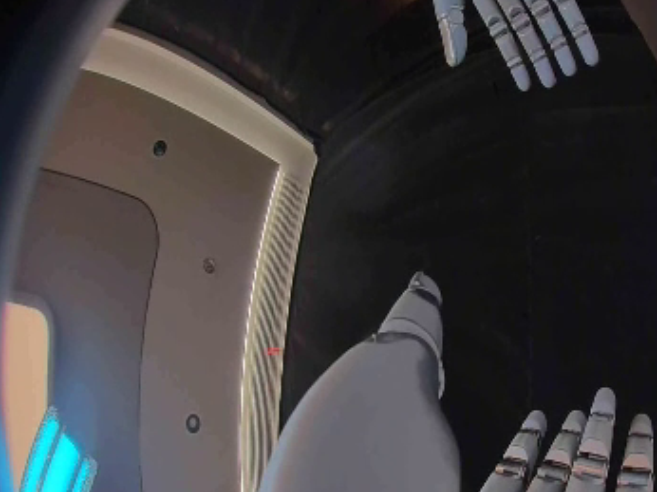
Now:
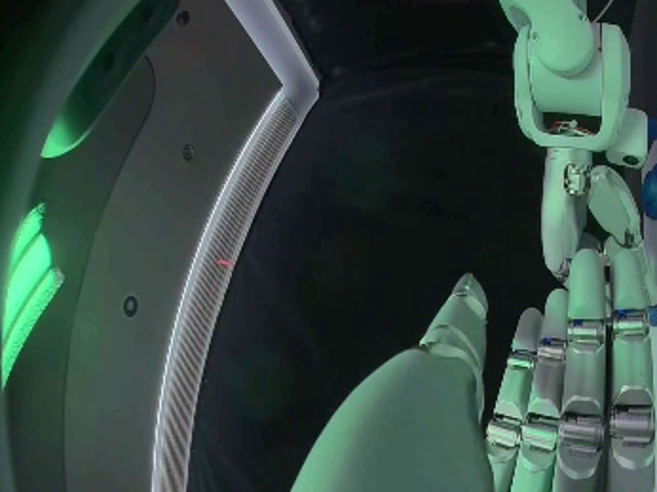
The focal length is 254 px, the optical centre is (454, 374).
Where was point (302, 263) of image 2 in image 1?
[344, 327]
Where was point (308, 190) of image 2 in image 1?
[332, 253]
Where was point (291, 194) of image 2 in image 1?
[318, 262]
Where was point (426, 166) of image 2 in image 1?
[440, 179]
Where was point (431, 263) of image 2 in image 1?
[475, 284]
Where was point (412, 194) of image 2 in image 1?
[435, 216]
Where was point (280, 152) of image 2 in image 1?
[297, 226]
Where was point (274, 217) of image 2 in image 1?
[308, 290]
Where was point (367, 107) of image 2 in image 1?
[365, 146]
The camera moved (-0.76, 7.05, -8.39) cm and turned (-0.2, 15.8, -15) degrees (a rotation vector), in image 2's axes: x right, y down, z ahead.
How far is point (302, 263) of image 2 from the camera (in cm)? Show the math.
Match in image 1: (344, 327)
Lens distortion: too large to triangulate
Depth ≈ 88.6 cm
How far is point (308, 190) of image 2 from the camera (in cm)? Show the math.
Match in image 1: (332, 253)
Lens distortion: too large to triangulate
Depth ≈ 97.0 cm
